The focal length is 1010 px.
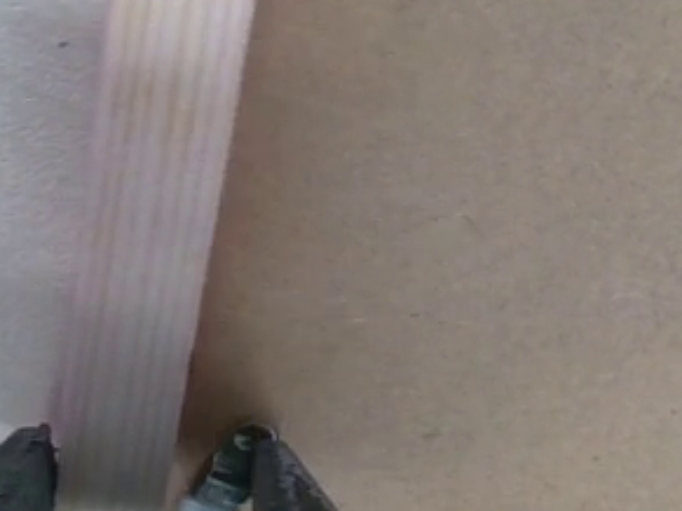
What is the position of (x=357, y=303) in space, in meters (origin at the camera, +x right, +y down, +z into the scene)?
(0.001, 0.007, 0.150)

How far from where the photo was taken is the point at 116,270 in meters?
0.138

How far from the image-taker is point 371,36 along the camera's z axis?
0.431ft

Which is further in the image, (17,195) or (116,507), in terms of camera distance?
(116,507)

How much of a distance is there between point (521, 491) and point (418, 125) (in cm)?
7.2

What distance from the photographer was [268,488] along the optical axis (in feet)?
0.398

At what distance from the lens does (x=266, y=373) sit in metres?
0.154

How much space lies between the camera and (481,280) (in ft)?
0.501

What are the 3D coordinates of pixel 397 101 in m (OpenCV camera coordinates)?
(0.006, -0.020, 0.137)

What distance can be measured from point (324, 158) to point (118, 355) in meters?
0.041

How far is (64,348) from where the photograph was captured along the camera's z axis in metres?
0.146

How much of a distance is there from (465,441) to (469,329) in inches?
0.87

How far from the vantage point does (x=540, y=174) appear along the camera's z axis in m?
0.147

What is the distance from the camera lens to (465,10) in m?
0.133

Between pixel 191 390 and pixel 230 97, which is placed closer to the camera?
pixel 230 97

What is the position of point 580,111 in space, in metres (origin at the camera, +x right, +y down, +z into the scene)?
(0.031, -0.020, 0.144)

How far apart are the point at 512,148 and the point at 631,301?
0.113 feet

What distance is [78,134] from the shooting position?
0.432ft

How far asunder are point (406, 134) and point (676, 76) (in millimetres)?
38

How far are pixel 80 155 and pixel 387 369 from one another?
57 mm
